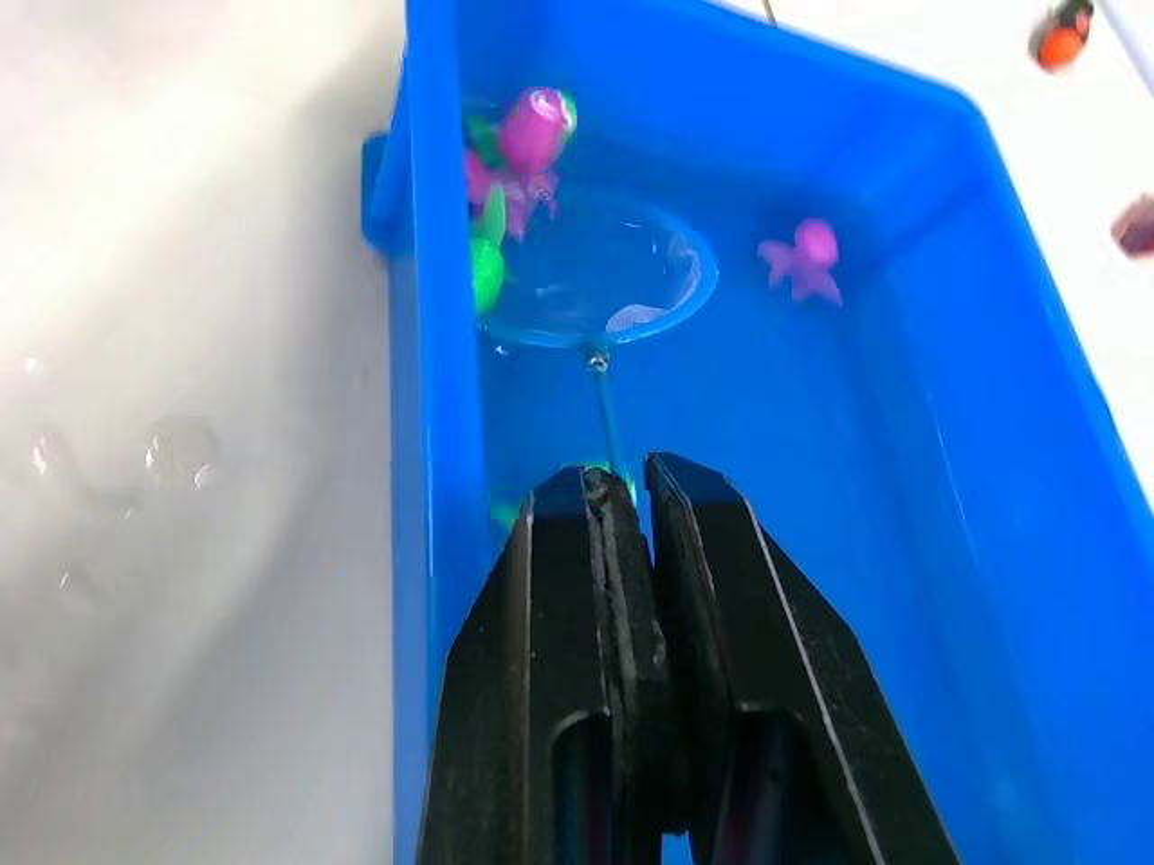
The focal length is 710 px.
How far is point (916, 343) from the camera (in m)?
0.254
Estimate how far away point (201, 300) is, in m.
0.190
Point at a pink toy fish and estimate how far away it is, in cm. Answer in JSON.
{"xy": [806, 262], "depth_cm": 26.6}
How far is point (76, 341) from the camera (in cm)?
17.5
